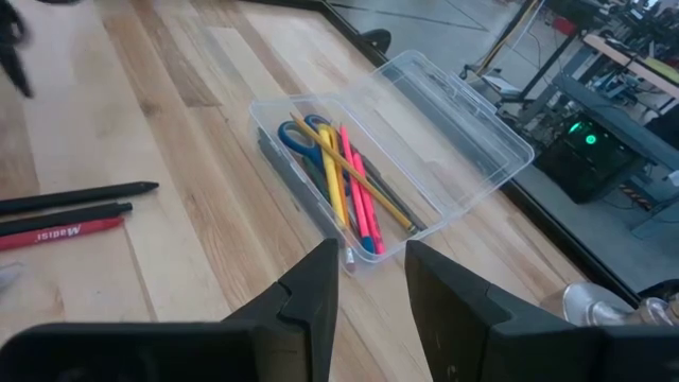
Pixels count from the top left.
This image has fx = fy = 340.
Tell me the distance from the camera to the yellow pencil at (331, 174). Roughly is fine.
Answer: 35 cm
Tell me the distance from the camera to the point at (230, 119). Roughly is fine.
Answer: 38 cm
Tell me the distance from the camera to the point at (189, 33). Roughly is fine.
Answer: 47 cm
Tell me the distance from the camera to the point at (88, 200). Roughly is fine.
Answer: 26 cm
